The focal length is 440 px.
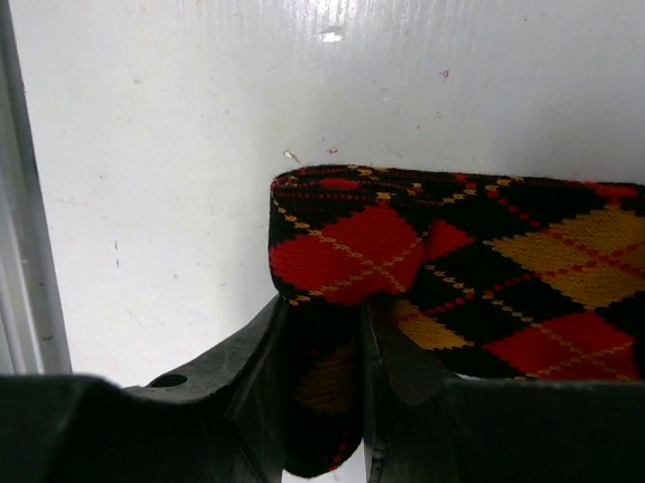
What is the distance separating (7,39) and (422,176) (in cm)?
15.9

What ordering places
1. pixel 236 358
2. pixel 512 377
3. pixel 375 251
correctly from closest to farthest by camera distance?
pixel 236 358 → pixel 375 251 → pixel 512 377

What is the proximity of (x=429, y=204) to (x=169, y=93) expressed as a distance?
99 mm

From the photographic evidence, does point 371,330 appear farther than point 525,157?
No

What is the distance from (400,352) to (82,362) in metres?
0.186

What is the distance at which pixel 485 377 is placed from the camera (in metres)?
0.147

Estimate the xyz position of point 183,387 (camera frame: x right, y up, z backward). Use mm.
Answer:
(-22, -23, -71)

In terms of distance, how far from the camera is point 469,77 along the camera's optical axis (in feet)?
0.427

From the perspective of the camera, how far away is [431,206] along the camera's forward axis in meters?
0.129

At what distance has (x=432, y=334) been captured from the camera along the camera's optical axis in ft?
0.484

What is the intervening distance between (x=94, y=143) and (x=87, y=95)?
18mm

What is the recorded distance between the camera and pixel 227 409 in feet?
0.219

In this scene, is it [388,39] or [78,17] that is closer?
[388,39]

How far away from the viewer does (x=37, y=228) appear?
0.194 m

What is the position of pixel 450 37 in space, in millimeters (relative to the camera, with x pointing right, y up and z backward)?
(38, 60, -128)

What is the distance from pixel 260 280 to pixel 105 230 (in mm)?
69

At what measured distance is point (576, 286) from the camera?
130 mm

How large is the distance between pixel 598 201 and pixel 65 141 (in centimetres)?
18.9

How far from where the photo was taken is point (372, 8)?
0.131 meters

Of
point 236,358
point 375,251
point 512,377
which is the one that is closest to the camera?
point 236,358

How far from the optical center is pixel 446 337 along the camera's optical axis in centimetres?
14.7

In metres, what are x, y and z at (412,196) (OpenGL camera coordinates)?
(0.026, 0.013, -0.124)
